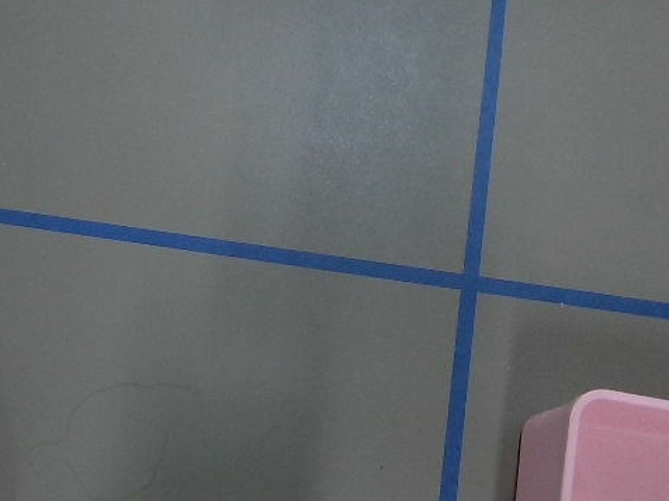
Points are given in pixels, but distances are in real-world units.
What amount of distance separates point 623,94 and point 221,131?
266 millimetres

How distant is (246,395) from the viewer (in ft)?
1.273

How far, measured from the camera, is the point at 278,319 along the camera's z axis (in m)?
0.400

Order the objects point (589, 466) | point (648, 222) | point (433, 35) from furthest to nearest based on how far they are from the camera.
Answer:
point (433, 35) → point (648, 222) → point (589, 466)

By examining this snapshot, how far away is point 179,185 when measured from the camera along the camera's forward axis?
0.421m

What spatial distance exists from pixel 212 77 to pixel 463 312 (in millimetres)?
227

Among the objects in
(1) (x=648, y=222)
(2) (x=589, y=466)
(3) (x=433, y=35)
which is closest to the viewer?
(2) (x=589, y=466)

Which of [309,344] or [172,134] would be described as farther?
[172,134]

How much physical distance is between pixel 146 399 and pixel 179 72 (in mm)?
219

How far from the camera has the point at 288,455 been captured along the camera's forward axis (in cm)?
38.0

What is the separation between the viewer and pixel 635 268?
41.1 centimetres

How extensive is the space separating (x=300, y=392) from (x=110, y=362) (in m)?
0.118

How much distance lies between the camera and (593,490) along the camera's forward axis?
37.5 centimetres

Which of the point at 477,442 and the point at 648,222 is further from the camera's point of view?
the point at 648,222

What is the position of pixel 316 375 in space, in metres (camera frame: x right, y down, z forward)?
(-0.011, 0.076, 0.392)

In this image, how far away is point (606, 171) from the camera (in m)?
0.427

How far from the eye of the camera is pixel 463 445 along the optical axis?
0.383 m

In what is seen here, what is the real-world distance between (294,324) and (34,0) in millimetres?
297

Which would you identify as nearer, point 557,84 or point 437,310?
point 437,310

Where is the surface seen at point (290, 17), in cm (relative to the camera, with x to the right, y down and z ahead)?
(-3.1, -16.1, 45.2)

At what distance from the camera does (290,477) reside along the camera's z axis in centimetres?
37.7

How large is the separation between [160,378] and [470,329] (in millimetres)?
191

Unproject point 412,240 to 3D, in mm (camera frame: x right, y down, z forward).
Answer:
(49, -6, 414)
